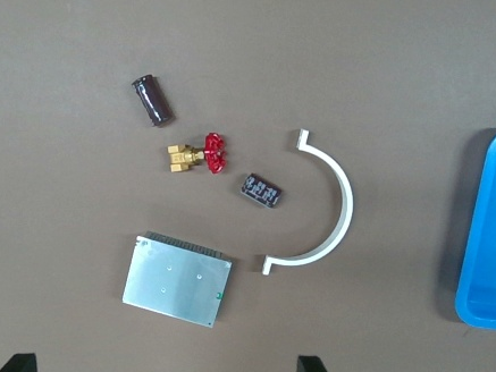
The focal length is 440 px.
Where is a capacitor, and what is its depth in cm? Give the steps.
Position in the image: (152, 99)
Endpoints: (141, 76), (165, 124)
Size in pixels = √((165 − 141)² + (124 − 76)²) = 54 px
Actual size ≈ 6.7 cm
Distance from the camera = focal length × actual size ÷ size in pixels = 440 × 6.7 ÷ 54 = 54.6 cm
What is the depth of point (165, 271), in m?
0.590
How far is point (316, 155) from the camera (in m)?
0.580
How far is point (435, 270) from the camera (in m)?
0.596
